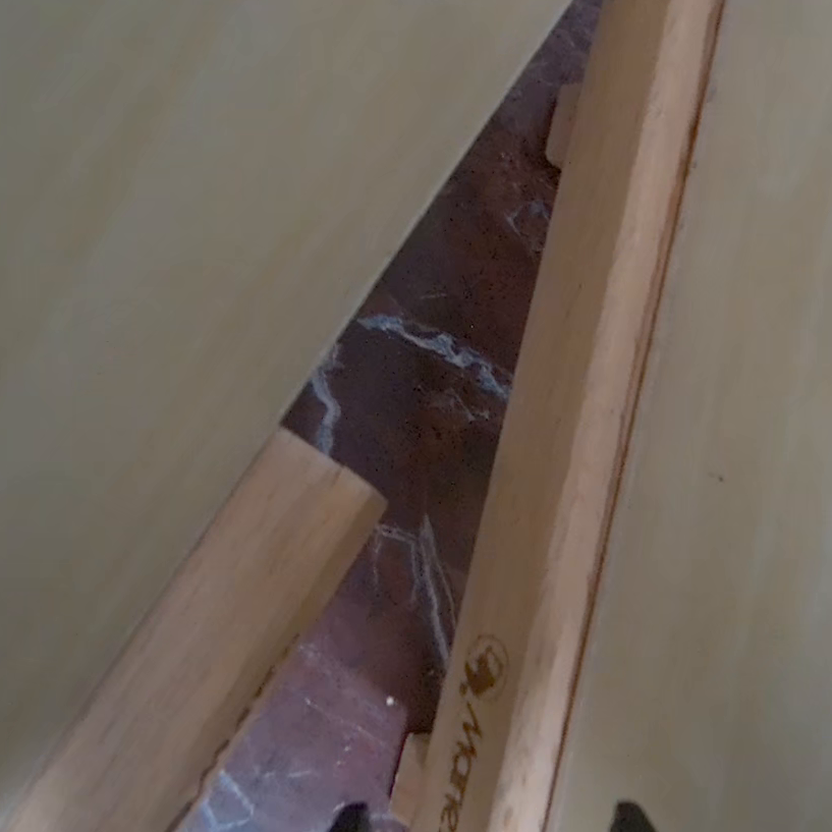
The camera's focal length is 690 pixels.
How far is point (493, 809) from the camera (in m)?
0.113
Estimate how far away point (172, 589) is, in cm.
10.3
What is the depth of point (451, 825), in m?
0.117
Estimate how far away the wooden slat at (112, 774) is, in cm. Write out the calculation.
True size: about 2.0 cm
Opposite edges: (62, 742), (181, 819)
Size in pixels = sqrt((181 - 62)^2 + (819 - 742)^2) = 142 px
Distance = focal length * true size / size in pixels = 690 * 2.0 / 142 = 9.7 cm
